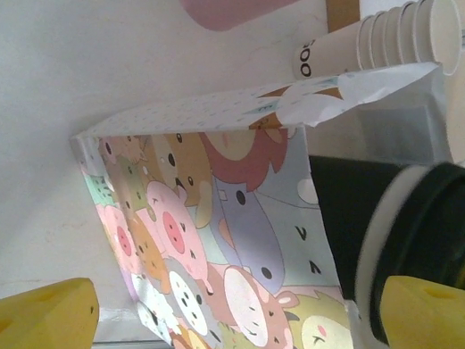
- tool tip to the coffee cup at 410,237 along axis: 4 cm
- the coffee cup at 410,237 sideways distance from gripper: right by 7 cm
